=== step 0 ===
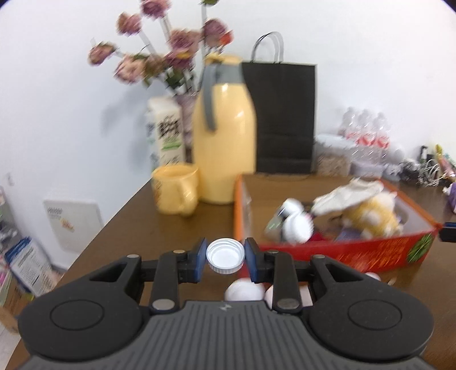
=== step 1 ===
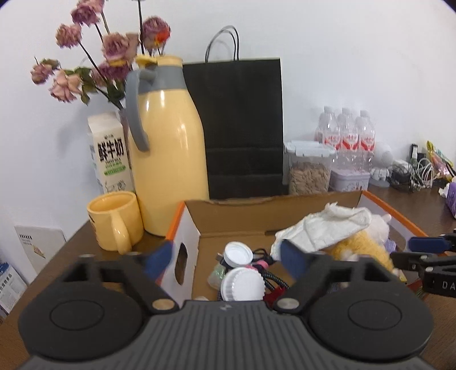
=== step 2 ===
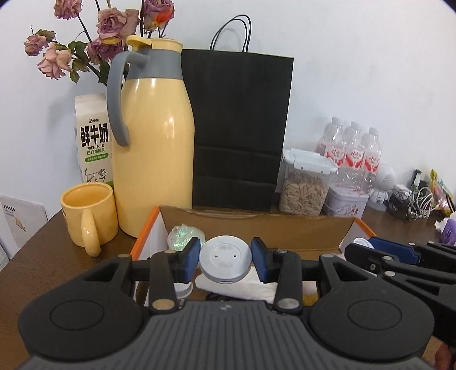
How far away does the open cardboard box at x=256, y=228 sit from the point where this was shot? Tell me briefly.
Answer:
Estimated at 30.9 cm.
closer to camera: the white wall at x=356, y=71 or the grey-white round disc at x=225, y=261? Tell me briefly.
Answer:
Going with the grey-white round disc.
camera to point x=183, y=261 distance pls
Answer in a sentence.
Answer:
The depth is 10.2 cm.
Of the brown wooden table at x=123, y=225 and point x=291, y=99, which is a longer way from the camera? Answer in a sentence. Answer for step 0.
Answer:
The more distant is point x=291, y=99.
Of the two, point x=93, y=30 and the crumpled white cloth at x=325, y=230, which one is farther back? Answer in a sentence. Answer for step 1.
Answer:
Point x=93, y=30 is the farther one.
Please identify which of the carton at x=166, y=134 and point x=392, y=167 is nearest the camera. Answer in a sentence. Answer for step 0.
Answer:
The nearer one is the carton at x=166, y=134.
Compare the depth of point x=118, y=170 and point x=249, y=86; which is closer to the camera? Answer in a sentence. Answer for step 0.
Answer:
Point x=249, y=86 is nearer.
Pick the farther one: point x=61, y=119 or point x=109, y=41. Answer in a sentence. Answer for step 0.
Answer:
Point x=61, y=119 is more distant.
